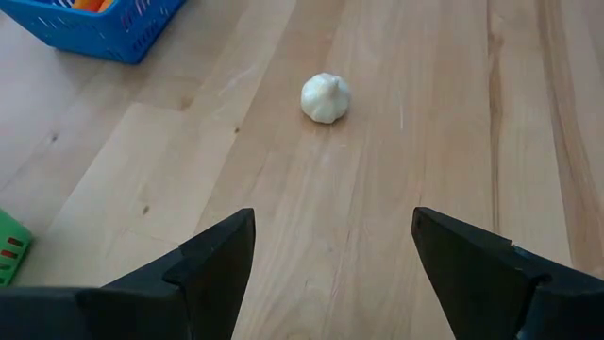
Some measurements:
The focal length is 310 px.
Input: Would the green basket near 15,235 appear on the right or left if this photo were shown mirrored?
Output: right
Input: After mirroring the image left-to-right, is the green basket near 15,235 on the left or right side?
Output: right
